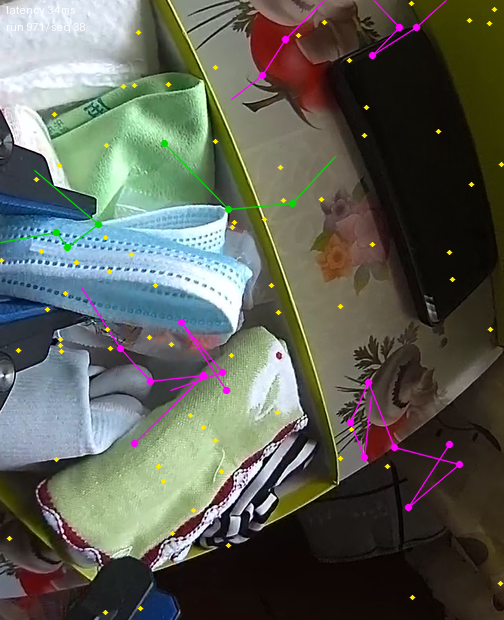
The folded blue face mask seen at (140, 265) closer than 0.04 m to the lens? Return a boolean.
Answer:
false
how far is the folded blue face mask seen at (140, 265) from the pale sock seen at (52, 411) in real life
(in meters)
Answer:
0.072
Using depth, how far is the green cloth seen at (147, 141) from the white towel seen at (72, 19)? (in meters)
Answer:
0.054
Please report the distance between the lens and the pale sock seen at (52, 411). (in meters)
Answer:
0.127
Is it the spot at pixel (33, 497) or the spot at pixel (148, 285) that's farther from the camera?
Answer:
spot at pixel (33, 497)
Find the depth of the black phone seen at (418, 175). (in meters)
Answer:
0.204
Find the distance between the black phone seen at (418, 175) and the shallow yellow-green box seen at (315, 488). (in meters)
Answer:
0.178
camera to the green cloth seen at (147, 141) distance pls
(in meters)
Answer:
0.133
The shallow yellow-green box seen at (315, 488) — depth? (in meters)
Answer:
0.220
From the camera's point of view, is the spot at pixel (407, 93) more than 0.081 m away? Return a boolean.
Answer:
true
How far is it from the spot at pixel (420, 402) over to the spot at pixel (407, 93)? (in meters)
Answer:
0.200
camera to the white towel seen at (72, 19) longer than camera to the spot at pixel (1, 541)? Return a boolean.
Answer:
false
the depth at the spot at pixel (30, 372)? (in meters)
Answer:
0.134
